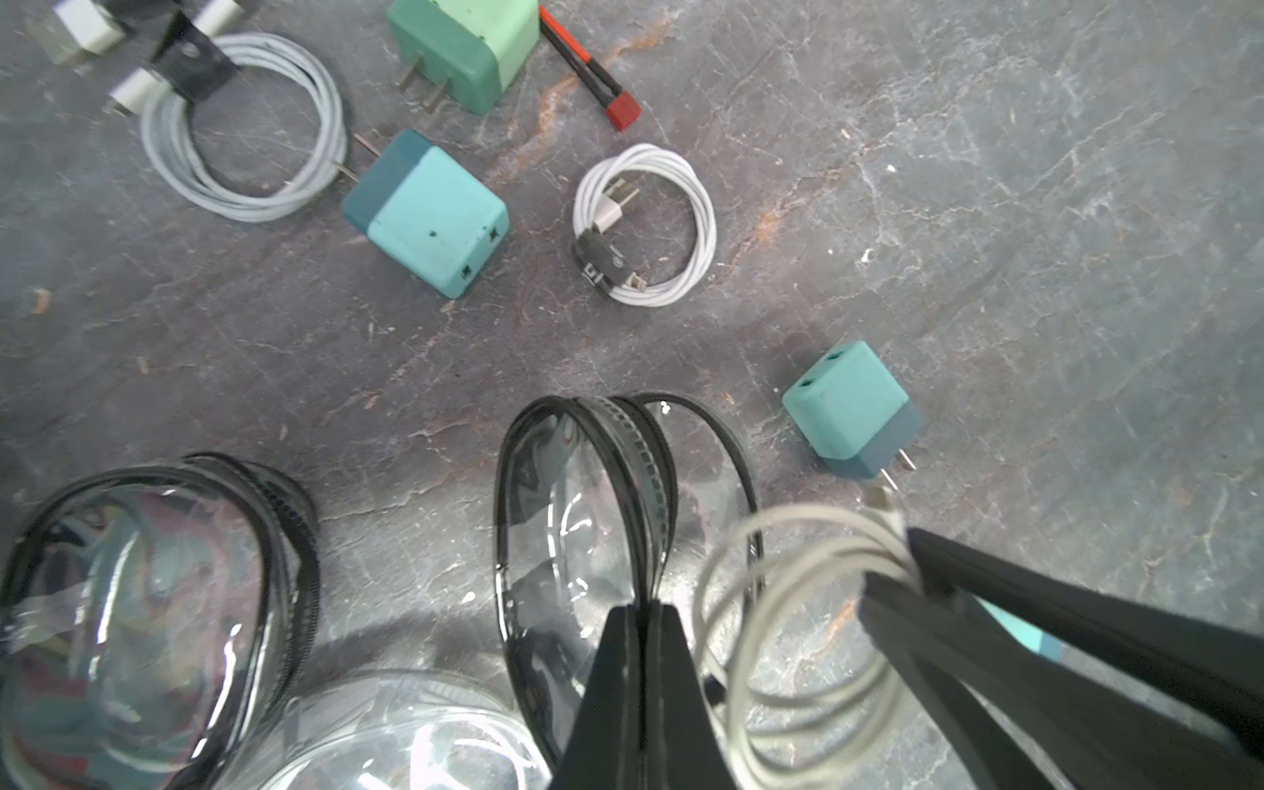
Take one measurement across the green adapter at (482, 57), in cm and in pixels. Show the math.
Real size ~ 5.1 cm
Opposite edges: (401, 57), (527, 57)
Apparent size = 527 - 401 = 126 px
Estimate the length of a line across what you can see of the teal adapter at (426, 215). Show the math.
Real size ~ 4.1 cm
Opposite edges: (394, 258), (463, 168)
Apparent size = sqrt((463 - 394)**2 + (258 - 168)**2) = 113 px
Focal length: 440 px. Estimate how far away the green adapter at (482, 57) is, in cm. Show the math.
Depth = focal length * real size / apparent size = 440 * 5.1 / 126 = 17.8 cm
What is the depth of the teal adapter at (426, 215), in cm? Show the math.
Depth = focal length * real size / apparent size = 440 * 4.1 / 113 = 16.0 cm
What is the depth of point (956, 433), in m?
0.230
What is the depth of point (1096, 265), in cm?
25.3
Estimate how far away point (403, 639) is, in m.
0.179
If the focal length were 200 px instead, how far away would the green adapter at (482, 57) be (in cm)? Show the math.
Depth = focal length * real size / apparent size = 200 * 5.1 / 126 = 8.1 cm
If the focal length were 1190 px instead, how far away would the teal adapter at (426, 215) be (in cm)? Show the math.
Depth = focal length * real size / apparent size = 1190 * 4.1 / 113 = 43.2 cm
